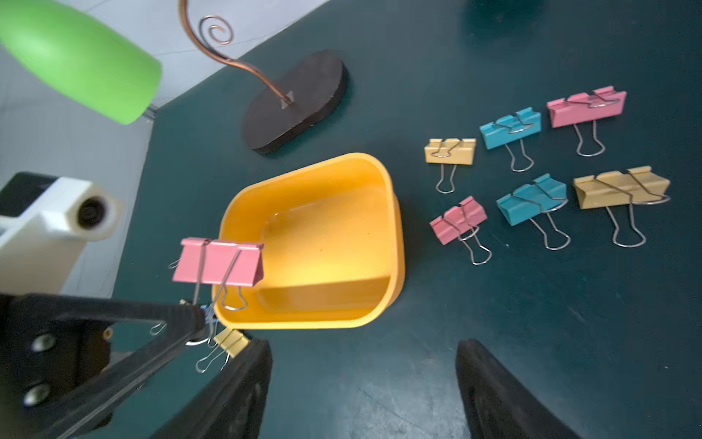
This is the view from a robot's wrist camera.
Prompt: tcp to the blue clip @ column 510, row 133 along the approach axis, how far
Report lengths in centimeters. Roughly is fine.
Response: Roughly 19 centimetres

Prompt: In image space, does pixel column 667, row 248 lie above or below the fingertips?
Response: Above

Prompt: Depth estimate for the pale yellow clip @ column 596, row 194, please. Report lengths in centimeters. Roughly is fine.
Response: Roughly 21 centimetres

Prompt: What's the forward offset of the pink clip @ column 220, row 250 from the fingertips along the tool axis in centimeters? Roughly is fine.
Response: Roughly 7 centimetres

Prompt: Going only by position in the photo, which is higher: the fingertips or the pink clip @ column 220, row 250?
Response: The pink clip @ column 220, row 250

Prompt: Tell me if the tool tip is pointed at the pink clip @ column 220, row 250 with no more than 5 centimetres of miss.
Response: No

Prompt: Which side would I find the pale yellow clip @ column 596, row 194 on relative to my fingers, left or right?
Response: Right

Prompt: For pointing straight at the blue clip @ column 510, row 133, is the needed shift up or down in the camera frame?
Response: Up

